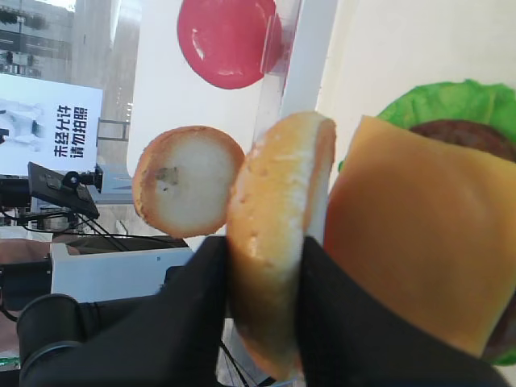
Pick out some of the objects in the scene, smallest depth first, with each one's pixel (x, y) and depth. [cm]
brown burger patty: [468, 134]; 14.6 cm
green lettuce: [494, 106]; 15.5 cm
white tray: [380, 50]; 23.2 cm
red tomato slice: [222, 41]; 28.3 cm
white tray: [168, 94]; 53.3 cm
black monitor: [46, 185]; 105.7 cm
white sign: [53, 126]; 237.7 cm

